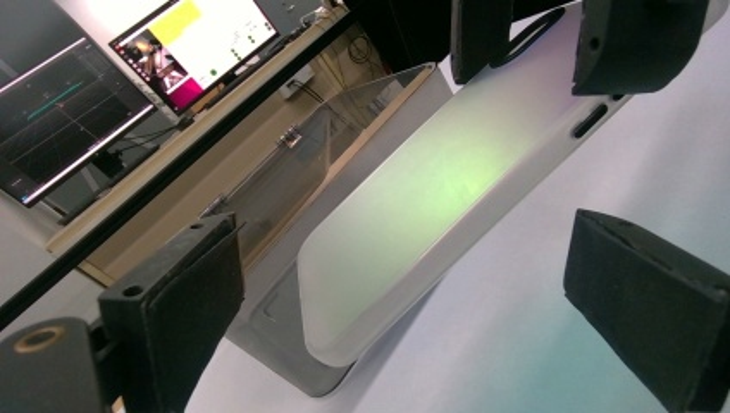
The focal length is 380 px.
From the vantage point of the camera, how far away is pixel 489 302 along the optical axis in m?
0.21

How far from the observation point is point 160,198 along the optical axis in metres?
1.30

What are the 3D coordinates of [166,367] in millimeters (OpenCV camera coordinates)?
(-36, 29, 66)

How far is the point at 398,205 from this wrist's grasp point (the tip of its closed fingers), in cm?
1.3

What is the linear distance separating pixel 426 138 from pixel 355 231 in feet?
0.15

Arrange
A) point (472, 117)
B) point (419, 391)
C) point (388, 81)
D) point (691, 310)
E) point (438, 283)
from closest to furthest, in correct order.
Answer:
point (691, 310)
point (472, 117)
point (419, 391)
point (438, 283)
point (388, 81)

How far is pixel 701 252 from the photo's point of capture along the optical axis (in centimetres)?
16.8

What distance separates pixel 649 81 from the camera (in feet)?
0.28

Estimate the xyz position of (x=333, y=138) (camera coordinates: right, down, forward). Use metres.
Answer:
(-0.036, -0.074, 0.403)

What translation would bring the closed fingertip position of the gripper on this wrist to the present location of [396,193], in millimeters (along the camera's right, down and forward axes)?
(1, -12, 17)

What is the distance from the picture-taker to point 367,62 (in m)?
1.72

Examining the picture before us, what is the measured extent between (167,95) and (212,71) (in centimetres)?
21.7

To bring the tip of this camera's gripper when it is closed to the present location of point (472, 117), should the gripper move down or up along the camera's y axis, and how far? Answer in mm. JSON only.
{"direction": "up", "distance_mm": 38}

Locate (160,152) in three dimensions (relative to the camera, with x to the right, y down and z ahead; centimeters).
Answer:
(-72.1, -19.1, 130.3)

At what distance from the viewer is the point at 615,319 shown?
0.261ft

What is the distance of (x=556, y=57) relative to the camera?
0.377ft

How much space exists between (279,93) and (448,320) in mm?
1434

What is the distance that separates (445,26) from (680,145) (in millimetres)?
1389

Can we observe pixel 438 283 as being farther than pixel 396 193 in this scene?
Yes

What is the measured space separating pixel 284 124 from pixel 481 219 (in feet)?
4.98

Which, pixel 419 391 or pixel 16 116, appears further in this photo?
pixel 16 116

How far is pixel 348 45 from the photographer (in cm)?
165.9

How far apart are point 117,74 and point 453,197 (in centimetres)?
184.7

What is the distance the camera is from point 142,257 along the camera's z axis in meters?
1.28

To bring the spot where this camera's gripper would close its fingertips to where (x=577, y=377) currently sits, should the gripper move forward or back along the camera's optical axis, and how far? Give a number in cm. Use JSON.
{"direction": "forward", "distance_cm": 4.6}

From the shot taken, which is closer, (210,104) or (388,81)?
(388,81)

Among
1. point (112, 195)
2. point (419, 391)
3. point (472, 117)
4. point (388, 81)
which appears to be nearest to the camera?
point (472, 117)
